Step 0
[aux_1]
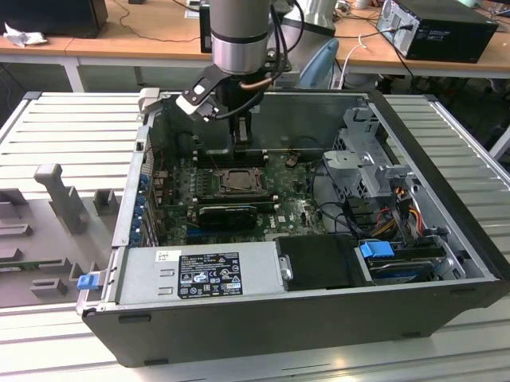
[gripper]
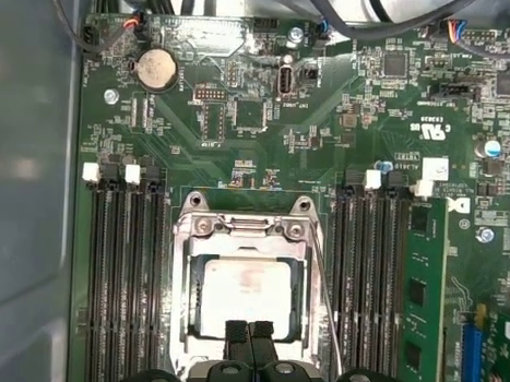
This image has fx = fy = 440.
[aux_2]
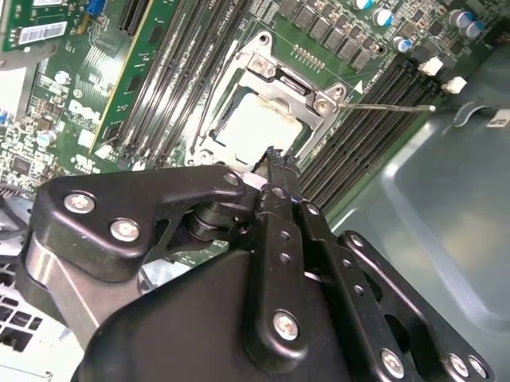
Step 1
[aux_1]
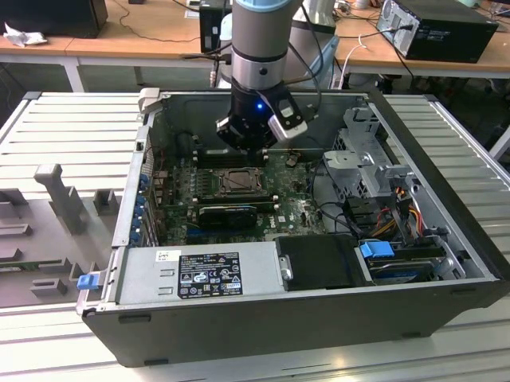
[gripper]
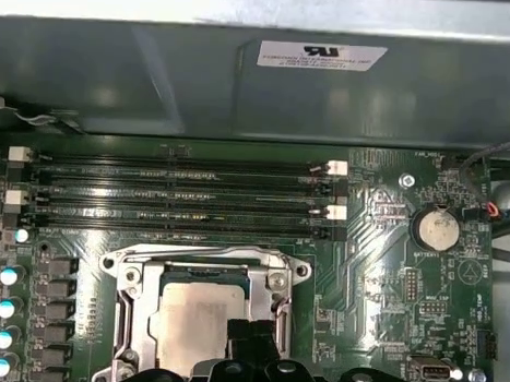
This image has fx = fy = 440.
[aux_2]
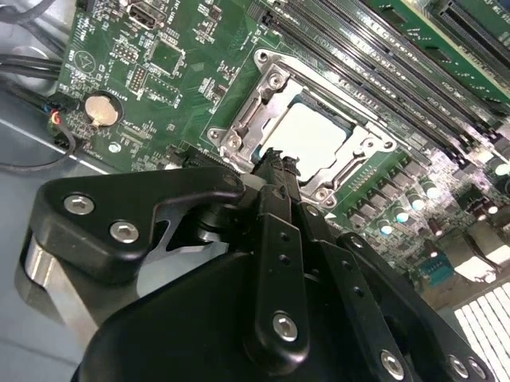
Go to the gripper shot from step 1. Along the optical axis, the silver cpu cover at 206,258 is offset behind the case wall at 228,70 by 3.4 inches.
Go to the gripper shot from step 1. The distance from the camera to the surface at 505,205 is 9.5 inches.
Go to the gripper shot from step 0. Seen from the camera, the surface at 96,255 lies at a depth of 8.5 inches.
